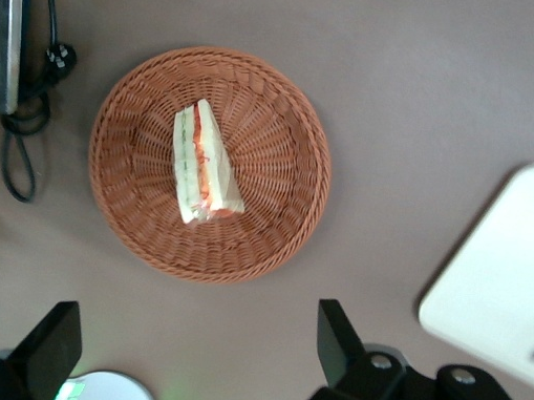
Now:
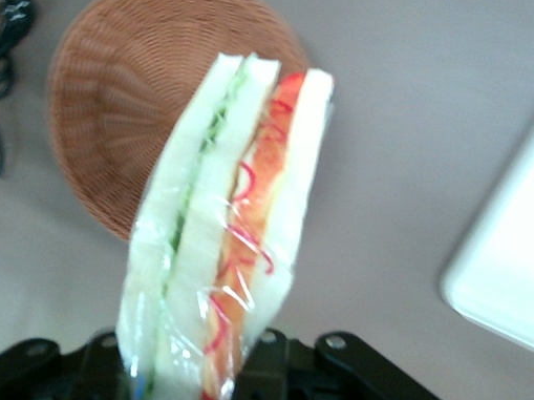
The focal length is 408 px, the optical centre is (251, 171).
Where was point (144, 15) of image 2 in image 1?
[182, 75]
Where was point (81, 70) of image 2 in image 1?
[121, 119]
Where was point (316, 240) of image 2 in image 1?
[317, 270]
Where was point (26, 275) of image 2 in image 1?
[49, 290]
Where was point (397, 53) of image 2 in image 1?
[397, 123]
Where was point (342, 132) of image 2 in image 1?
[346, 184]
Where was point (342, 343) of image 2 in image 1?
on the gripper
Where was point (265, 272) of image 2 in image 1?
moved
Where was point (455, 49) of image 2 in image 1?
[444, 125]
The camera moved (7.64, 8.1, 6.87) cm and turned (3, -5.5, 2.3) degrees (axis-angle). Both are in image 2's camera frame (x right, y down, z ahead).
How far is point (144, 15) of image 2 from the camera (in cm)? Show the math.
Match in image 1: (182, 75)
Lens distortion: small
With the camera's turn undone = (182, 75) rotated by (-3, 5.5, -2.3) degrees = (219, 100)
Shift in y = 100 - 15 = 85 px
Pixels from centre = 100 - 171 = -71 px
Depth = (focal length * move down - pixels from centre * move ahead) / shift = (408 * 8.1 - (-71) * 6.87) / 85 = (3304.8 - (-487.77)) / 85 = 3792.57 / 85 = 44.6 cm
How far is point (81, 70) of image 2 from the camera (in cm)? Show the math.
Match in image 1: (121, 119)
Lens distortion: small
With the camera's turn undone = (121, 119) rotated by (-3, 5.5, -2.3) degrees = (162, 146)
Shift in x = 162 - 81 = 81 px
Pixels from centre = 162 - 251 = -89 px
Depth = (focal length * move right - pixels from centre * move ahead) / shift = (408 * 7.64 - (-89) * 6.87) / 81 = (3117.12 - (-611.43)) / 81 = 3728.55 / 81 = 46.0 cm
